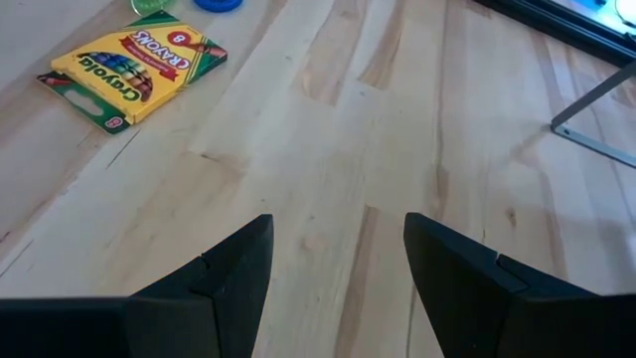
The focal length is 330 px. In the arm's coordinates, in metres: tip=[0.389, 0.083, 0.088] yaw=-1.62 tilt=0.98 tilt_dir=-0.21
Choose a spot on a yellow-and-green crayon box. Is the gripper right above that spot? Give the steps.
Yellow-and-green crayon box: pixel (126, 71)
Spot straight below the gripper: (297, 303)
Offset right in the picture ~ -0.131 m
Offset up in the picture ~ 0.144 m
Picture right, in the arm's axes = (cos(yaw), sin(yaw)) = (cos(-1.62), sin(-1.62)) = (-0.049, -0.999)
Picture up, in the arm's axes = (-sin(yaw), cos(yaw)) = (0.999, -0.049)
Move = offset right * picture right + offset up * picture up = -0.131 * (-0.049, -0.999) + 0.144 * (0.999, -0.049) = (0.150, 0.124) m
Goal = tip + move = (0.389, 0.083) + (0.150, 0.124) = (0.539, 0.207) m
Distance to move = sqrt(0.150**2 + 0.124**2) = 0.195 m
Lined up (within 0.02 m)? 0.195 >= 0.02, so no
